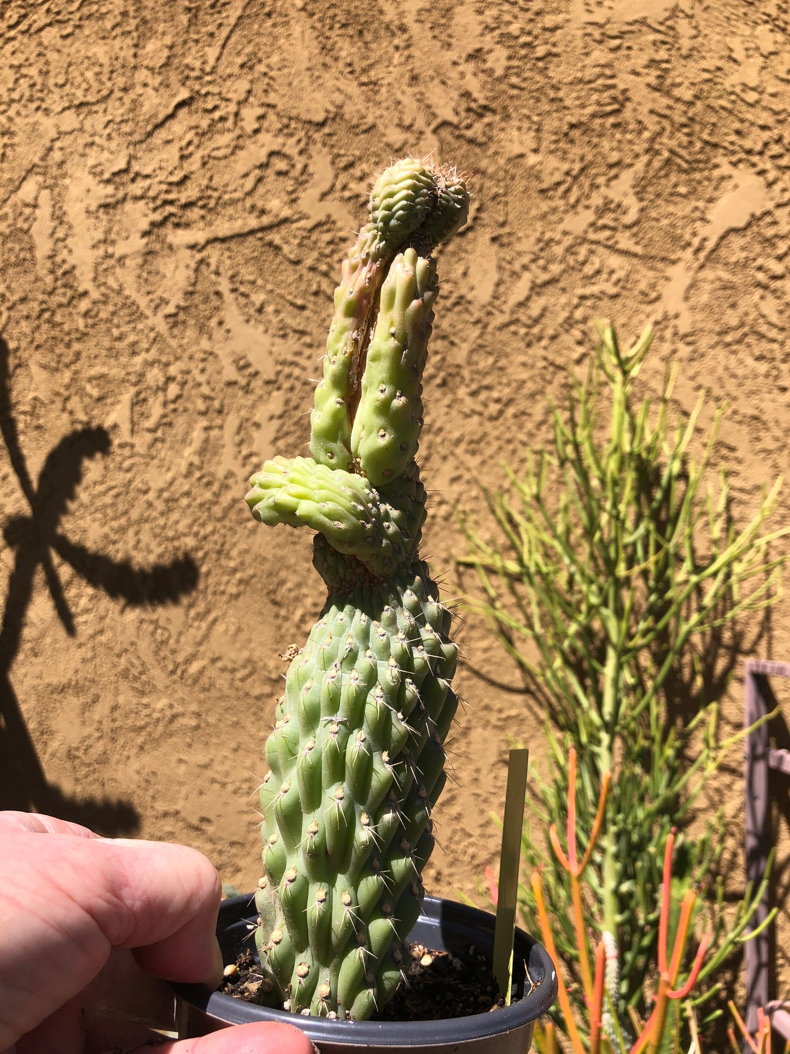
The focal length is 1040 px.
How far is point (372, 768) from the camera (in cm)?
25.9
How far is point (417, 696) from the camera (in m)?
0.266
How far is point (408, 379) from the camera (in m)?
0.274
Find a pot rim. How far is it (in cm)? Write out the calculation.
Location: (393, 1030)
Edge pixels: (178, 995), (554, 985)
Span in pixels = sqrt((554 - 178)**2 + (995 - 985)**2) = 376 px
True span ~ 8.8 cm
Distance = focal length * true span / span in pixels = 1040 * 8.8 / 376 = 24.3 cm
